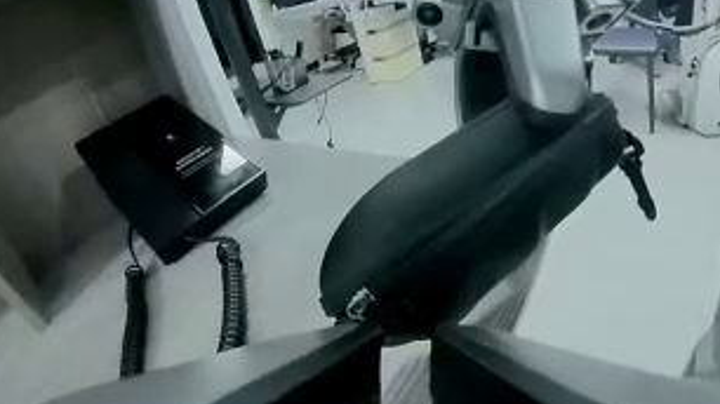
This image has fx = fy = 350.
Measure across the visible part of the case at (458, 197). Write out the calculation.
Real size ≈ 5.4 cm
Edge pixels: (420, 155), (520, 265)
Size in the image = √((520 - 420)² + (265 - 155)²) = 149 px
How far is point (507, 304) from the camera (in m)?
0.18
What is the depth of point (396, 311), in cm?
10.6
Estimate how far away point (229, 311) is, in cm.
19.3
